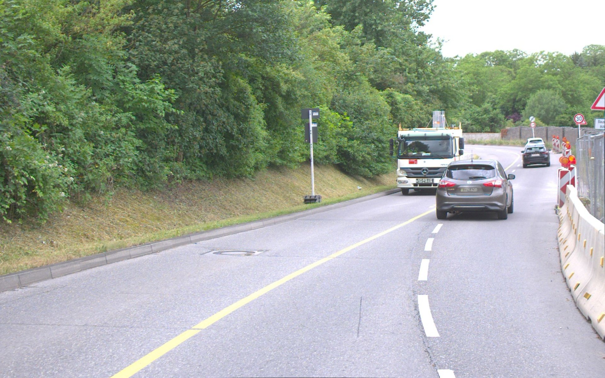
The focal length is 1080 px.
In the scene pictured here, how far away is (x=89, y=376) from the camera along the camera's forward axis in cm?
770

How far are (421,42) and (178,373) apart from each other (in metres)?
57.4

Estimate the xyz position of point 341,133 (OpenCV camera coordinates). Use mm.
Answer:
(1681, -2105, 44165)

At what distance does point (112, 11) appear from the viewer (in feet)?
74.1

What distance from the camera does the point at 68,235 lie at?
18.5m

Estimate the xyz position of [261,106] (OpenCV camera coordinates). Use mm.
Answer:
(-1095, -2193, 30366)

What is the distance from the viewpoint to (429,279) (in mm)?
14043

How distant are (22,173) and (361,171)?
31.0m

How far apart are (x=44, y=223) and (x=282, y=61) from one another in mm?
12029

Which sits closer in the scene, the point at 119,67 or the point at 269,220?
the point at 119,67

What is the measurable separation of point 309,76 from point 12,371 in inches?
1048

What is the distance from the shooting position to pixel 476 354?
8793mm

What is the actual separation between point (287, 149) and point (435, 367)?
30.0 meters

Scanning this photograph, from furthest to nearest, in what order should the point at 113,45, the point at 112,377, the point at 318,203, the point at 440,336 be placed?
the point at 318,203 → the point at 113,45 → the point at 440,336 → the point at 112,377

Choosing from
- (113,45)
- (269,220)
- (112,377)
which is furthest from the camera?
(269,220)

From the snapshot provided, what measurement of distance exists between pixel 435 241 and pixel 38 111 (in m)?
7.70

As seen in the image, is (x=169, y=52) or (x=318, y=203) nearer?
(x=169, y=52)

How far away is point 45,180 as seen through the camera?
18193 mm

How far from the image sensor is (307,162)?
38.7 meters

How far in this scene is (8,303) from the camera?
11.6 m

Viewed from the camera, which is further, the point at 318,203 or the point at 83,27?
the point at 318,203

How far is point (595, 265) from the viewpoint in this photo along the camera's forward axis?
1249 centimetres

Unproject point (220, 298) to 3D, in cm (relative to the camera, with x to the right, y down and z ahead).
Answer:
(-90, 126, 1203)
